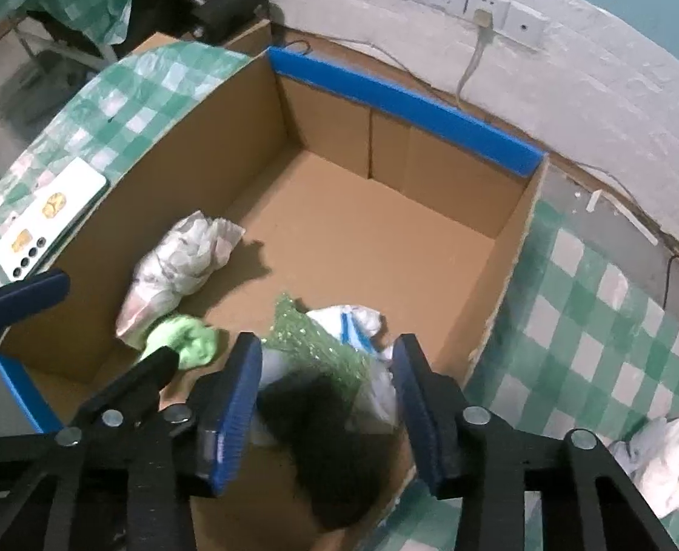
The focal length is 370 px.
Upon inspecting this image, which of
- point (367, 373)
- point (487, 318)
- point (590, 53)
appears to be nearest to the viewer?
point (487, 318)

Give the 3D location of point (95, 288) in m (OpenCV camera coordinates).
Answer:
(-0.169, 0.012, 0.221)

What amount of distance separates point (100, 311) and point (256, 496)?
0.175m

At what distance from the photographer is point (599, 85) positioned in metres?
0.537

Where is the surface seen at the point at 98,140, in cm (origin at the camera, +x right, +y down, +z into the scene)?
(-29.2, -16.1, 36.4)

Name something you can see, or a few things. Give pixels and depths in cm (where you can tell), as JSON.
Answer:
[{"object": "white sock ball", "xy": [672, 456]}, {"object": "fuzzy dark sock", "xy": [329, 435], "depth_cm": 21.0}, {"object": "green checked counter", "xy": [571, 326], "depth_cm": 26.5}]

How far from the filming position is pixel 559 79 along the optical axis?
0.593m

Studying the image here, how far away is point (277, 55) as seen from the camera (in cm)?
25.1

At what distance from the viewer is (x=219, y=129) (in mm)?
258

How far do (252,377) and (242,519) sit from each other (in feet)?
0.605

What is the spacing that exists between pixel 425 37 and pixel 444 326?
29.14 inches

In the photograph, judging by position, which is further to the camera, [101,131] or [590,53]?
[590,53]

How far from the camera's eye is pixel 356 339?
22.8cm

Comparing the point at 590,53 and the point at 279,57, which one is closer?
the point at 279,57

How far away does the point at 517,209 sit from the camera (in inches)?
9.14

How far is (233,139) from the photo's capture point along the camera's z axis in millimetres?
278

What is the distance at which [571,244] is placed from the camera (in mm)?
279

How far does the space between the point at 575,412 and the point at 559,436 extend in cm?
2.4
